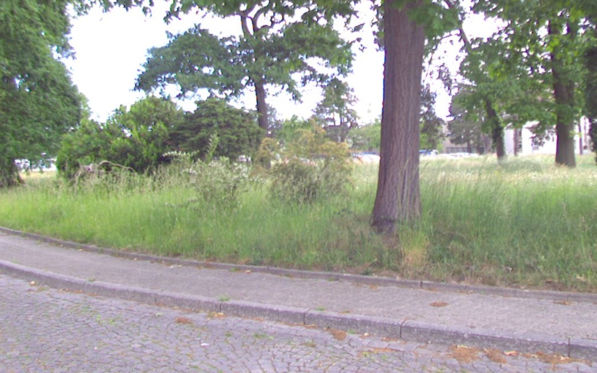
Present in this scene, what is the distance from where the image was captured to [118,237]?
385 inches

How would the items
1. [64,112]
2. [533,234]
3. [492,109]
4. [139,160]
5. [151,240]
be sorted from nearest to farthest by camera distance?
[533,234] < [151,240] < [139,160] < [64,112] < [492,109]

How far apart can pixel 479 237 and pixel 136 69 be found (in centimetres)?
2187

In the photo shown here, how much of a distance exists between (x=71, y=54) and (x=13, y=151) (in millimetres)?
35694

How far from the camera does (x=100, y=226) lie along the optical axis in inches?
430

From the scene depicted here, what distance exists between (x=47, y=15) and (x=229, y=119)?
1428 cm

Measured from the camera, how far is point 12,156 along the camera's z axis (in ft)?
78.2

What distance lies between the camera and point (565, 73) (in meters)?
32.3

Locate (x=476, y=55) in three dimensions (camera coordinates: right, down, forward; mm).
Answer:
(11849, -8463, 38972)

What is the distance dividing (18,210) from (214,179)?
5994mm

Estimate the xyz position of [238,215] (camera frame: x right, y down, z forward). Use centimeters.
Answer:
(-116, 53, 1151)

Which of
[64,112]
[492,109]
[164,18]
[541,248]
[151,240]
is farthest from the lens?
[492,109]

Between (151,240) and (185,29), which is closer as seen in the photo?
(151,240)

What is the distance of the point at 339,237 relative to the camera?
8.40 m

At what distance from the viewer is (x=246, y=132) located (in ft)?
66.7

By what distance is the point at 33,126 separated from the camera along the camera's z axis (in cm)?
2542

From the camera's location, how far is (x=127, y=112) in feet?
80.9

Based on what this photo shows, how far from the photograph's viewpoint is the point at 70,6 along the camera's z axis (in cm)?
638

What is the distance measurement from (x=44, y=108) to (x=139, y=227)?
61.3ft

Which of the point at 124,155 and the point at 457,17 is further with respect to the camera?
the point at 124,155

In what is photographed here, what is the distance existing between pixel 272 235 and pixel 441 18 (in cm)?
449

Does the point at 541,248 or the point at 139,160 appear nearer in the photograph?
the point at 541,248

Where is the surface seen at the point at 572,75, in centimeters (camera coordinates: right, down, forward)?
(1463, -574, 3126)
